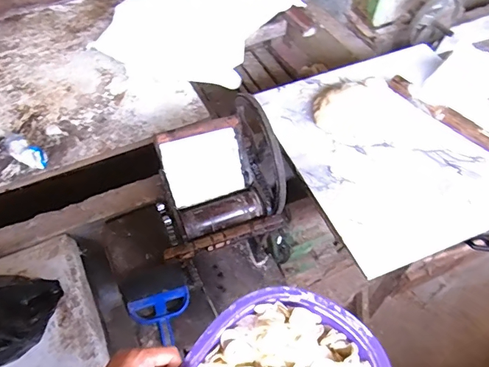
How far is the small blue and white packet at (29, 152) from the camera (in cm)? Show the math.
Edges: (6, 140), (47, 165)
Actual size ≈ 12.6 cm
Size in pixels = sqrt((47 - 6)^2 + (165 - 140)^2) = 48 px
Focal length ≈ 420 px
Distance = focal length * actual size / size in pixels = 420 * 12.6 / 48 = 110.2 cm
